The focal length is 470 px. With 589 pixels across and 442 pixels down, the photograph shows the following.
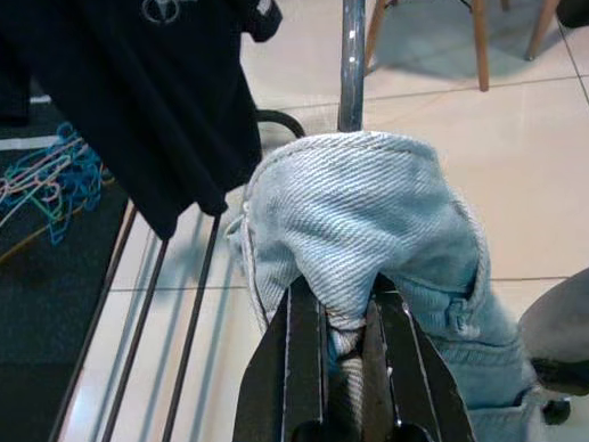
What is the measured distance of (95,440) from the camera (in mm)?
877

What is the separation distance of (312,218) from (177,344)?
37.10 inches

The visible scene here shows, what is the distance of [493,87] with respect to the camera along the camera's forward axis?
1.192m

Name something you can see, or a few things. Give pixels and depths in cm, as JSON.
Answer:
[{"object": "cloth", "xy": [354, 234], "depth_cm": 8.5}]

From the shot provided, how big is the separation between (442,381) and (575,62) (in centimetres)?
137.9

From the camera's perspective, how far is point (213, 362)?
3.076 ft

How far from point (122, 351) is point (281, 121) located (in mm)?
636

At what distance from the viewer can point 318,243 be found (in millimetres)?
86

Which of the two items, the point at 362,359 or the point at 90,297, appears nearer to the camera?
the point at 362,359

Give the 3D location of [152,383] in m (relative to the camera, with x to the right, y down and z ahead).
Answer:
(-0.287, 0.328, 0.924)

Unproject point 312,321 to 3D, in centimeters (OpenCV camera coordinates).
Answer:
(0.3, 1.8, 8.1)

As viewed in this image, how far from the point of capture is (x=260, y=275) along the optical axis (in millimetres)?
111

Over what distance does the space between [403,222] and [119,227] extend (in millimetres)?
1118

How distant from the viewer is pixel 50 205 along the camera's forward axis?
1.171 metres

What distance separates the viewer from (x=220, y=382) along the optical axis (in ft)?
3.004

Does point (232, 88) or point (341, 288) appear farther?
point (232, 88)

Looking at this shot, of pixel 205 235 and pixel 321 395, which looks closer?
pixel 321 395

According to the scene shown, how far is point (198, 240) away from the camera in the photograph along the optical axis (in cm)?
109.4
